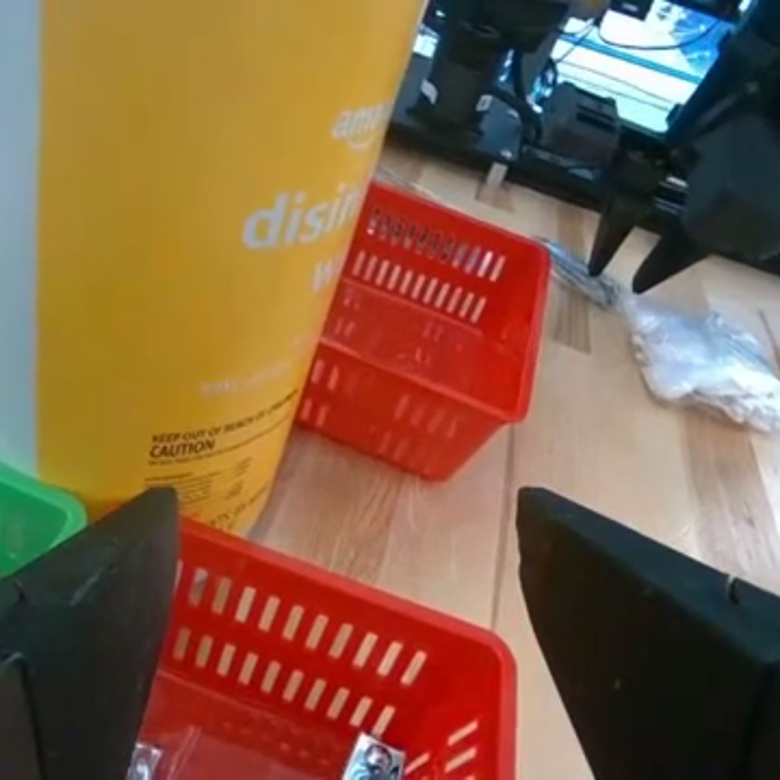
Align with the red tray at 456,367: left or right? -> Right.
How far does the arm still need to advance before the fingertips are even with the red tray at 456,367, in cm? No need to be exact. -> 26 cm.
